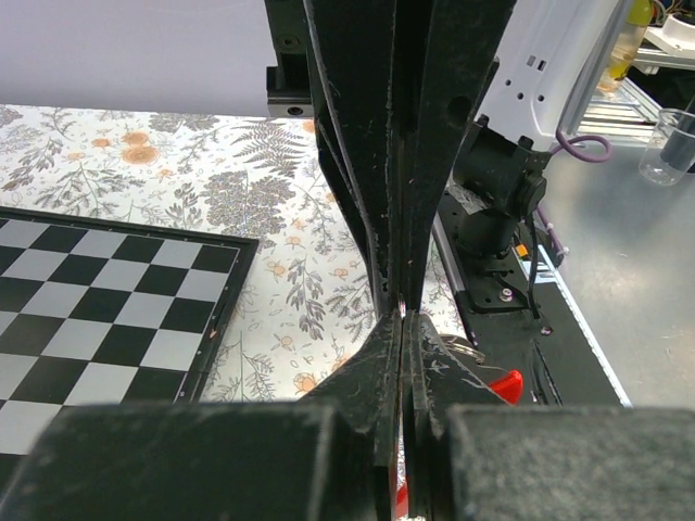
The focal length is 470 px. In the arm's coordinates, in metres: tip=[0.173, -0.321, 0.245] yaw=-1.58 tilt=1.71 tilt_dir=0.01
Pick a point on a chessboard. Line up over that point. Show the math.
Chessboard: pixel (95, 301)
Where the gripper would land: below the image
Gap right in the image ≈ -0.241 m
Gap up in the image ≈ 0.168 m
Image right, in the arm's axes = (cos(yaw), sin(yaw)) = (cos(-1.58), sin(-1.58)) = (-0.009, -1.000)
Image up, in the arm's axes = (-sin(yaw), cos(yaw)) = (1.000, -0.009)
Move = gap right × image right + gap up × image up = -0.241 × (-0.009, -1.000) + 0.168 × (1.000, -0.009) = (0.170, 0.239) m
New position = tip + move = (0.173, -0.321) + (0.170, 0.239) = (0.343, -0.082) m
Length of the move = √(0.170² + 0.239²) = 0.293 m
Lined up already (within 0.02 m)? 0.293 ≥ 0.02, so no
